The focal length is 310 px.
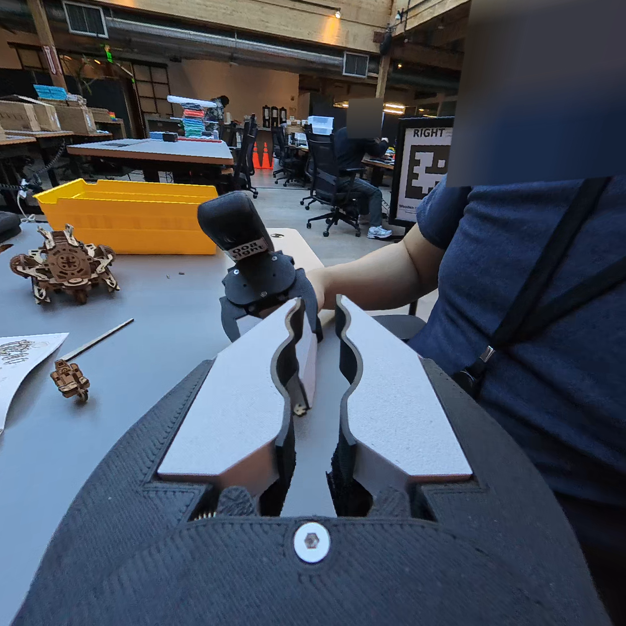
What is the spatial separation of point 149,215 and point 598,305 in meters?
0.64

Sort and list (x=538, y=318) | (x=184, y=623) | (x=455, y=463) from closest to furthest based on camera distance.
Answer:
(x=184, y=623) < (x=455, y=463) < (x=538, y=318)

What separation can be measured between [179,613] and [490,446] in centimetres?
6.5

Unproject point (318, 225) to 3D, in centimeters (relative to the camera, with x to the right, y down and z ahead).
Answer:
(9.6, -110.0, 392.3)

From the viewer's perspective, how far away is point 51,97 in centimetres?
492.5

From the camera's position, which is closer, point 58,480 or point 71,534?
point 71,534

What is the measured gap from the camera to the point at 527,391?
265 mm

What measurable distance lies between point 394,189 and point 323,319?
760 millimetres

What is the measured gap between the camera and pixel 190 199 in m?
0.76

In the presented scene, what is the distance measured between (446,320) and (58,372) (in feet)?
1.31

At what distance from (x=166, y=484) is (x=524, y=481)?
0.239ft

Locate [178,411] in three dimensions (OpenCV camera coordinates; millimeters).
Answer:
(-34, 25, 79)

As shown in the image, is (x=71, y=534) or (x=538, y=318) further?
(x=538, y=318)

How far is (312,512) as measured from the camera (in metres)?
0.21

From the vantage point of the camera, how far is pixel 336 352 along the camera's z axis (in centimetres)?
38.5

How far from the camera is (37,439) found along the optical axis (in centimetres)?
25.0

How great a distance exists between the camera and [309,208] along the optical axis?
4.55m

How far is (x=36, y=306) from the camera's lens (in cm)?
42.7

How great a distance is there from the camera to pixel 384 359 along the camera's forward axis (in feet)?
0.31

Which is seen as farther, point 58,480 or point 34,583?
point 58,480

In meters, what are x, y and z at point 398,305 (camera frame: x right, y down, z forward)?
(0.144, -0.012, 0.509)

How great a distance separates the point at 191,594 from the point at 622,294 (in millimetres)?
293

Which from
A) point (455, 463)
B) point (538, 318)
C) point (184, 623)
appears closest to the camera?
point (184, 623)
